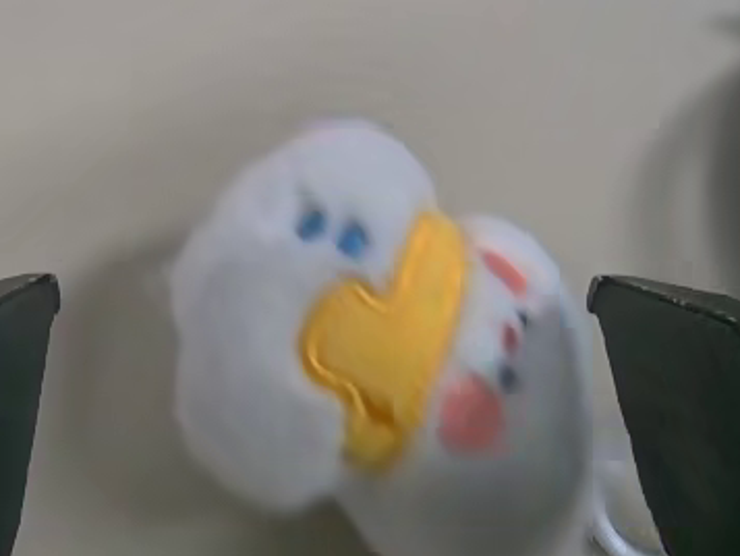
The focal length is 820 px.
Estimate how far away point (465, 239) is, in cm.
11.6
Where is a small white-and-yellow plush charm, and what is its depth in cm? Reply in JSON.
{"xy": [378, 347], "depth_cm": 10.4}
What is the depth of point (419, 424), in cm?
10.3
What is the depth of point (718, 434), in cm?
7.7
